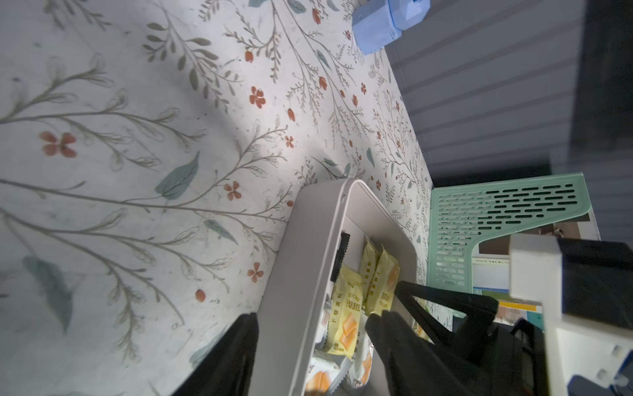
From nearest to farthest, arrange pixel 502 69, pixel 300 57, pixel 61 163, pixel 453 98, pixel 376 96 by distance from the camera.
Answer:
pixel 61 163 → pixel 300 57 → pixel 376 96 → pixel 502 69 → pixel 453 98

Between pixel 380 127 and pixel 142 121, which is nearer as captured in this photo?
pixel 142 121

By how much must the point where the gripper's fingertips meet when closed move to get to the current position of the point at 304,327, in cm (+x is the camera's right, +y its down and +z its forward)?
(-0.7, 2.9, 5.0)

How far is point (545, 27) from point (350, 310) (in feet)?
1.661

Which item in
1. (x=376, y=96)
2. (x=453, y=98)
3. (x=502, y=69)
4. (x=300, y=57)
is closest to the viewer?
(x=300, y=57)

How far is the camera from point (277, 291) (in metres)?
0.172

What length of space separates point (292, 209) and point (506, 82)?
49.2cm

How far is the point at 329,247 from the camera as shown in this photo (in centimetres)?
16.5

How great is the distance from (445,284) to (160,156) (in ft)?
1.848

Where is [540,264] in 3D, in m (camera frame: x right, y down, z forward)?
(0.115, 0.032, 0.113)

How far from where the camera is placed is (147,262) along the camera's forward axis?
0.123 meters

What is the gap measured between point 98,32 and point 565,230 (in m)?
0.667

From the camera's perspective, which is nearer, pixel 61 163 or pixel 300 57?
pixel 61 163

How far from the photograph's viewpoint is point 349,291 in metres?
0.245

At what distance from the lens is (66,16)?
106mm

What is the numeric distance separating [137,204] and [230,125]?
7.9 cm

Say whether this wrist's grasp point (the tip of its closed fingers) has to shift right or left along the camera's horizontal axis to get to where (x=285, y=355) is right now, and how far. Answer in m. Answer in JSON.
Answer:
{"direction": "left", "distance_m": 0.020}

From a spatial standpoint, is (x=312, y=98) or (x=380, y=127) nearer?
(x=312, y=98)

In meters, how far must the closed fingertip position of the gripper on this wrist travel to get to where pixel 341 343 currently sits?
0.155

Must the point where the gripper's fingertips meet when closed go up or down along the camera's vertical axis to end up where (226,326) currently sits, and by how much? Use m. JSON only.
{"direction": "down", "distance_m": 0.033}

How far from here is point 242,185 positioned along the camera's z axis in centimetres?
17.2

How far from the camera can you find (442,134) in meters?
0.542

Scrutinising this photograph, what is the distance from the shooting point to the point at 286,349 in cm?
14.5

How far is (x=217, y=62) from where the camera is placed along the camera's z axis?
16.3cm

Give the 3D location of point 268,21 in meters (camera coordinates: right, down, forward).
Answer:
(-0.043, -0.153, 0.204)

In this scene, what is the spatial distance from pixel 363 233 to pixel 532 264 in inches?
7.76

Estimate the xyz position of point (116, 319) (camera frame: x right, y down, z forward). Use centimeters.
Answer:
(-10.1, 5.7, 11.2)
